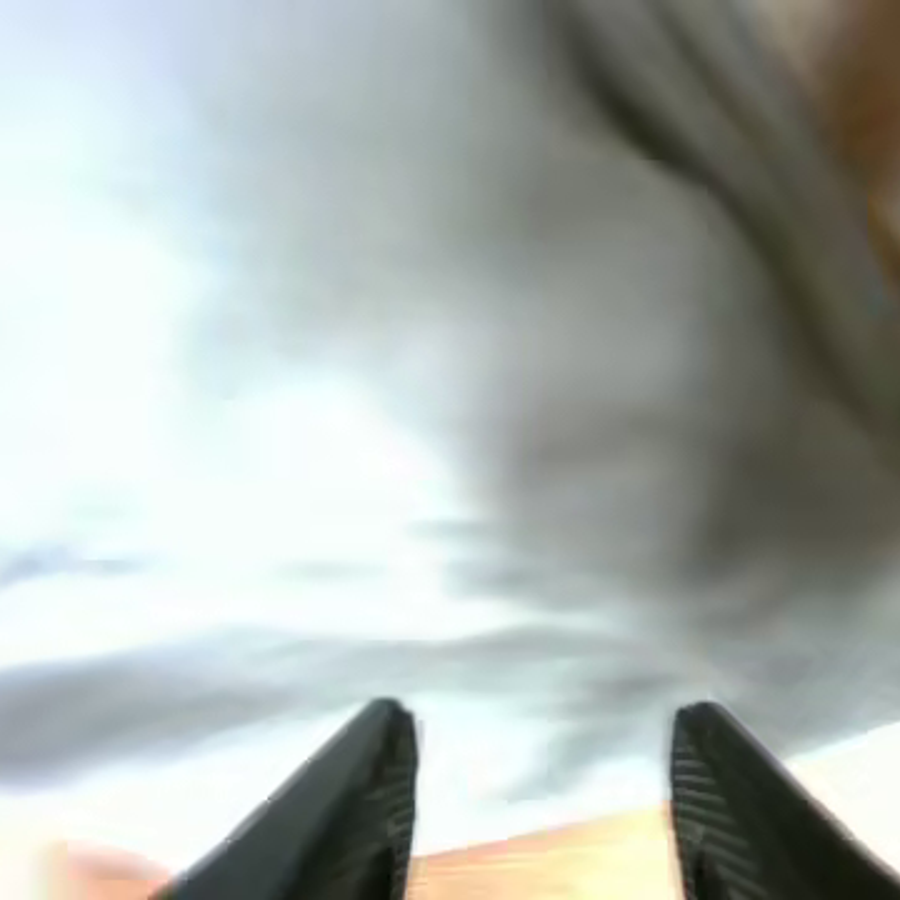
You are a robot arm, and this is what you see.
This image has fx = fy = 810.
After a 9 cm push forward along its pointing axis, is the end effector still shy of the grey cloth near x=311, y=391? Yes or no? No.
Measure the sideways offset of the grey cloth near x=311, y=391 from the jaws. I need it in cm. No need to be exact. Left by 4 cm.
